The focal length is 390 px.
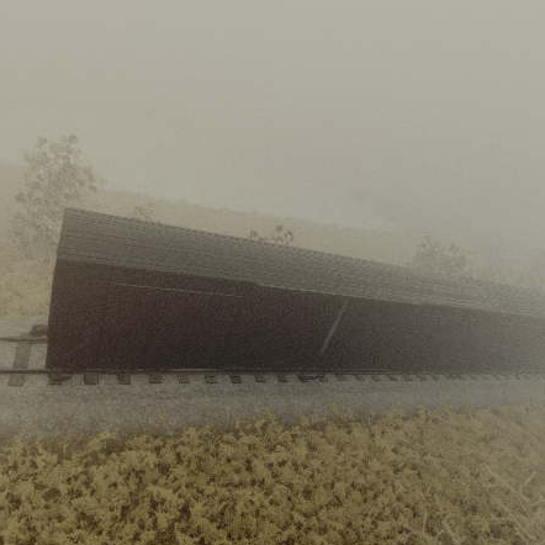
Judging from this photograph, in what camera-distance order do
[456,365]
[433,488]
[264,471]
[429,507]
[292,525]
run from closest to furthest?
[292,525]
[264,471]
[429,507]
[433,488]
[456,365]

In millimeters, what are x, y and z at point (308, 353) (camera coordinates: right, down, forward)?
(1398, 3115, 15051)

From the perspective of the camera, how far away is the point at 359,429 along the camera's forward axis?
1557 cm

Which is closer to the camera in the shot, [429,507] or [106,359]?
[106,359]

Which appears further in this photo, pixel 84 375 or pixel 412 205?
pixel 412 205

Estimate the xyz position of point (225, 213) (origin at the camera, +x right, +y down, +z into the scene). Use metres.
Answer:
(-4.10, -5.03, 34.34)

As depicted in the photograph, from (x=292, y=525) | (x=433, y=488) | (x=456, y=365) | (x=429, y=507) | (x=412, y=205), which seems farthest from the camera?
(x=412, y=205)

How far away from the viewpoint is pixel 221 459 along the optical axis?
12.2 meters

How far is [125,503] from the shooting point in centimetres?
1052

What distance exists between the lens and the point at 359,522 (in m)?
12.1

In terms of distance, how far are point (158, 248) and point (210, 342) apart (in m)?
3.56

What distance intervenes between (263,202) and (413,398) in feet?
98.6

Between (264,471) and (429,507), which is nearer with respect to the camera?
(264,471)

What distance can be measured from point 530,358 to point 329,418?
13.6 metres

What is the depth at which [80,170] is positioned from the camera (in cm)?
1834

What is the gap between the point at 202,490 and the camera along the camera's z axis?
11.6m
